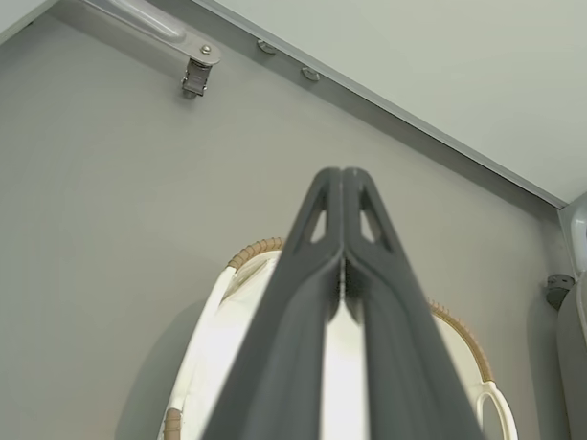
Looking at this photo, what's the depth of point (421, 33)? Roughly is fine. 27 in from the camera.
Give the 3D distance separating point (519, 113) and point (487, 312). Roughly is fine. Looks like 13 in.
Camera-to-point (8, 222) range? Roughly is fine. Roughly 20 in from the viewpoint.
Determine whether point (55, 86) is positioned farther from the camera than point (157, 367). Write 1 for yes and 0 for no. 1
